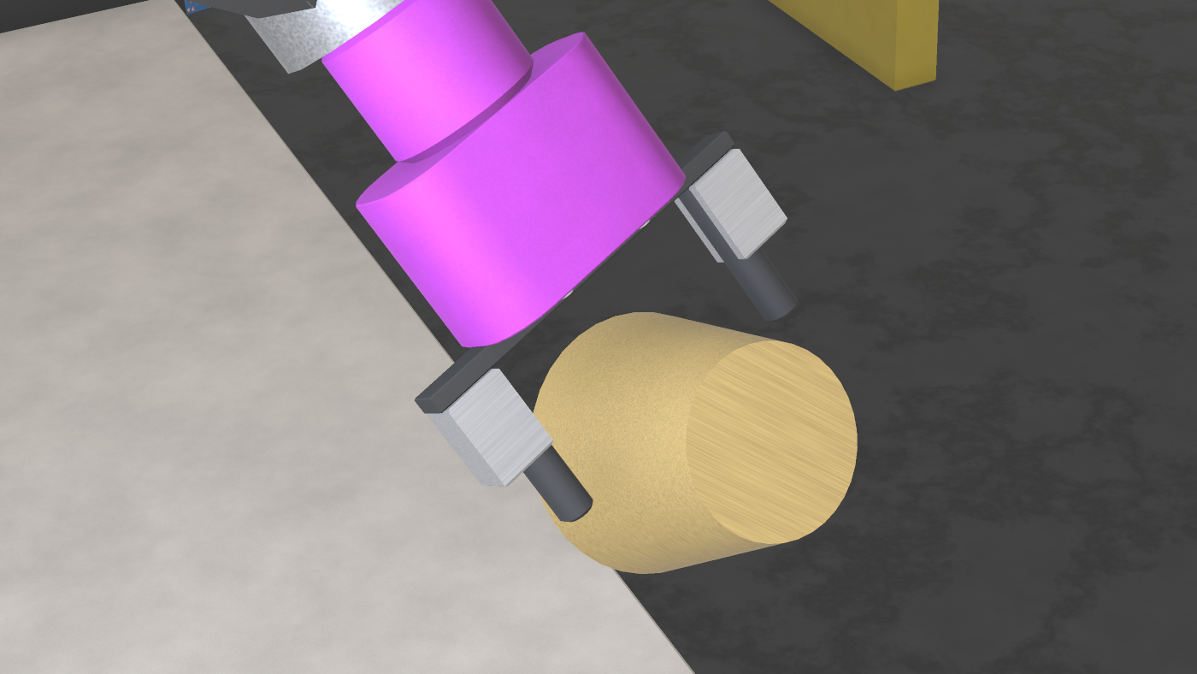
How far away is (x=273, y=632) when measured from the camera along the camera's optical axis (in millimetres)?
1112

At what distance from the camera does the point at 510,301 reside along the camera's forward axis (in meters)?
0.609

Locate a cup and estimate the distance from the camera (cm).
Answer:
(694, 440), 61.6 cm

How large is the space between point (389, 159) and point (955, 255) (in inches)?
34.52

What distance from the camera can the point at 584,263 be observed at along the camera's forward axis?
618 millimetres

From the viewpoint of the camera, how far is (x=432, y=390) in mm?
619

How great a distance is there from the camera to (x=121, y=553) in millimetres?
1175

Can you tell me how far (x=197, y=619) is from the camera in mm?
1124

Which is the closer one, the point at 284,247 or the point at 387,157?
the point at 284,247

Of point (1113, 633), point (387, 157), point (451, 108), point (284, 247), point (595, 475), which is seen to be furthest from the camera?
point (387, 157)

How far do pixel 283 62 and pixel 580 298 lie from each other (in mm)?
2206

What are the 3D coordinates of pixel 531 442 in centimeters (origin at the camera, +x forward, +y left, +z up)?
(62.5, 2.0, -3.1)

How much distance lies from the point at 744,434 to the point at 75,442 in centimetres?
73.8

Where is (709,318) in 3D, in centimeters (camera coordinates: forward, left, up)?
(275.8, -14.5, 2.4)

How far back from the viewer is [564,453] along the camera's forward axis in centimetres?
66.2

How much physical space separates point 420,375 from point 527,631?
257 millimetres

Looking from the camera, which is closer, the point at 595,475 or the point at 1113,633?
the point at 595,475

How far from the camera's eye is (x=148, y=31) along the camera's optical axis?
1772mm
